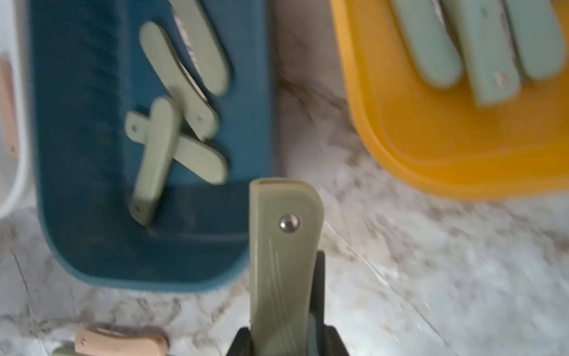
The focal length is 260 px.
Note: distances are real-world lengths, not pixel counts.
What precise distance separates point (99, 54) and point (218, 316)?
0.718 feet

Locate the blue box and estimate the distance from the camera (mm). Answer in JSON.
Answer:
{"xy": [78, 221], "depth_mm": 190}

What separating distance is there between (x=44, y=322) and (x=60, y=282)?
0.158ft

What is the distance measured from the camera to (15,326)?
0.917 feet

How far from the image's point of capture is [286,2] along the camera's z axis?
7.81 inches

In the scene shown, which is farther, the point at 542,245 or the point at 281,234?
the point at 542,245

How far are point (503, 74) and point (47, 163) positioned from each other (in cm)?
28.2

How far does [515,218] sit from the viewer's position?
0.519ft

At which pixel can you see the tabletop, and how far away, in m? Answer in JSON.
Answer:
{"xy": [488, 282], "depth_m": 0.162}

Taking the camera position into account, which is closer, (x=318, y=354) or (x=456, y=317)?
(x=318, y=354)

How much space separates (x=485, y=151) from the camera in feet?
0.523

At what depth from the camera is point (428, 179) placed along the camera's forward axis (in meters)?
0.112

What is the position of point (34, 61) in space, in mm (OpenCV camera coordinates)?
(-162, -70, 177)

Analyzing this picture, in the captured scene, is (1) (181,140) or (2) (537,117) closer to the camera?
(2) (537,117)

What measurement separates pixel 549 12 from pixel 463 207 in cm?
10.6

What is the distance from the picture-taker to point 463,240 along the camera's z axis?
16.6cm

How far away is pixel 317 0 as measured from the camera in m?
0.192

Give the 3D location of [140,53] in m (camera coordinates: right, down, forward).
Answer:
(-0.121, -0.098, 0.230)

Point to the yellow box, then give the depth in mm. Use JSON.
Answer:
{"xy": [405, 147], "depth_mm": 171}

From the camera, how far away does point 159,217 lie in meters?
0.225
